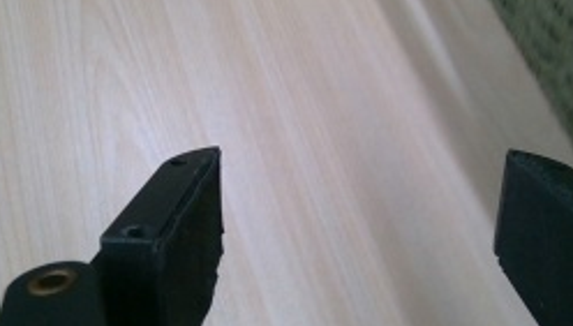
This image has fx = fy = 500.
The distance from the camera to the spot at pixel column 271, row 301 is 7.8 inches.
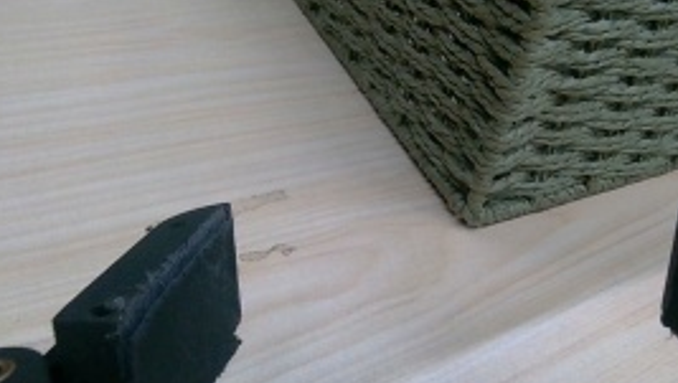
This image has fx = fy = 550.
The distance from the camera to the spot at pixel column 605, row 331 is 7.3 inches.
